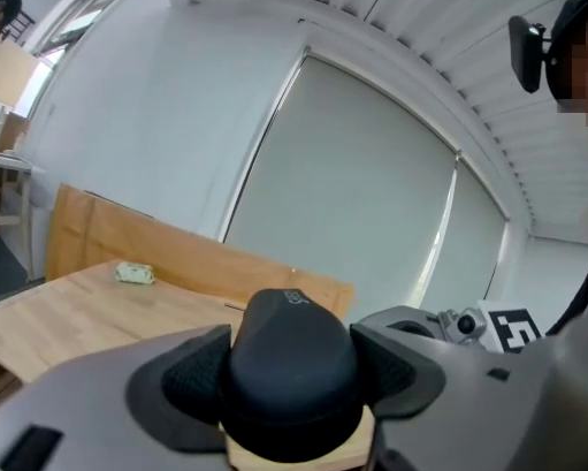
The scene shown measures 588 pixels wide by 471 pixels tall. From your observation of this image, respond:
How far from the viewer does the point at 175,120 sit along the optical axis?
0.72 metres

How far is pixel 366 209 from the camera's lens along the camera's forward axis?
1.19 metres

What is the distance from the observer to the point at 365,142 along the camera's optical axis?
1.16m

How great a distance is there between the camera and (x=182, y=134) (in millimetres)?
741

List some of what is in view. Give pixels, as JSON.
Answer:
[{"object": "case", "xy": [292, 358]}]

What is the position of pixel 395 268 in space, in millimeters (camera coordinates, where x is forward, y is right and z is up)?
(1281, 820, -265)

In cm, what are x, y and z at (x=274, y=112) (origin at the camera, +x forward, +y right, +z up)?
(102.0, -12.5, 82.3)

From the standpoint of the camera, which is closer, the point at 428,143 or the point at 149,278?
the point at 149,278

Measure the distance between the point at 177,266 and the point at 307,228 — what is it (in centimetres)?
77.9

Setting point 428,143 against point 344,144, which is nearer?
point 344,144

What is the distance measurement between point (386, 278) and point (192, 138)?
1593 millimetres

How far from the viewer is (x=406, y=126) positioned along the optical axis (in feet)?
3.98

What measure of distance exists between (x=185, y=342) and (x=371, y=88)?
1795 mm

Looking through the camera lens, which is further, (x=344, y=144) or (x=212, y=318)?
(x=344, y=144)

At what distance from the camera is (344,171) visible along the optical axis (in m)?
1.14

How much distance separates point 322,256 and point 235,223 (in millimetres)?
605

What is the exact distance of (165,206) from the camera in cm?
75.1

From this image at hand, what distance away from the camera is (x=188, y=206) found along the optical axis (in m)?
0.77
